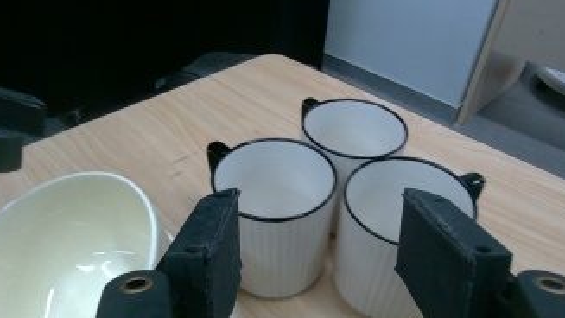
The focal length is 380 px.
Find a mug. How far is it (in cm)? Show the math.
Position in the image: (280, 171)
Endpoints: (270, 138), (281, 297)
Span in the image = sqrt((281 - 270)^2 + (297 - 138)^2) = 159 px
Physical span ≈ 12.3 cm
Distance from the camera = focal length * physical span / span in the image = 380 * 12.3 / 159 = 29.4 cm
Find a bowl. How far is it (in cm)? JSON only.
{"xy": [78, 234], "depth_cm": 23.8}
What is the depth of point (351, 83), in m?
1.802
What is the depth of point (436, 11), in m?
1.404
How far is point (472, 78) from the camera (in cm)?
143.3
